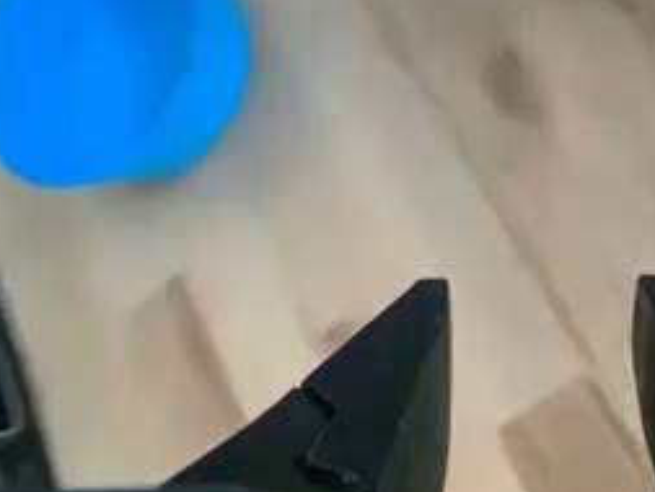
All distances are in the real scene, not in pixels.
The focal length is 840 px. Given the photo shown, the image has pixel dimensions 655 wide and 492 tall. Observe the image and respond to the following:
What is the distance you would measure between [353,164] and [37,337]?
0.172 meters

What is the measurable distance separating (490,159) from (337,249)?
0.069 metres

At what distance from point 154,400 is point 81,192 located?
10.3cm

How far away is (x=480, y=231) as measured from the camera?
0.970 feet

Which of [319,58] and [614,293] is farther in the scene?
[319,58]

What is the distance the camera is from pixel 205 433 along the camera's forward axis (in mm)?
348

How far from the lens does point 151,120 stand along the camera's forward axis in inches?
15.01

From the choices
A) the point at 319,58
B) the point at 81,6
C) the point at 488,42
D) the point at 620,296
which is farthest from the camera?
the point at 81,6

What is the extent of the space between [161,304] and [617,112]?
8.00 inches

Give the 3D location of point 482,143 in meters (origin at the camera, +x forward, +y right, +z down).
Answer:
(0.299, 0.057, -0.037)

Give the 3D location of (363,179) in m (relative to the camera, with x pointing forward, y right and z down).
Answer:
(0.324, 0.015, -0.026)

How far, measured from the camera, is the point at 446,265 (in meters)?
0.301

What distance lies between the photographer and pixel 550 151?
0.285 meters

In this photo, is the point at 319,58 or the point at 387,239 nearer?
the point at 387,239

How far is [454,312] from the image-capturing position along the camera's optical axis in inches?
11.71

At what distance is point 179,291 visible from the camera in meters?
0.364

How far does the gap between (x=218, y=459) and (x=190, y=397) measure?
29.4 cm

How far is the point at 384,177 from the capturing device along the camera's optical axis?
319 mm

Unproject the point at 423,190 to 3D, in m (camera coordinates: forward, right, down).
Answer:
(0.310, 0.036, -0.021)

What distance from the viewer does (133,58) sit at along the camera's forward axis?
393mm

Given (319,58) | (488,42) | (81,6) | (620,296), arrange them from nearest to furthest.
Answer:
(620,296) → (488,42) → (319,58) → (81,6)

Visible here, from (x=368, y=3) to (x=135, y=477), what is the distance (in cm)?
21.3

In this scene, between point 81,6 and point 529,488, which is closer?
point 529,488
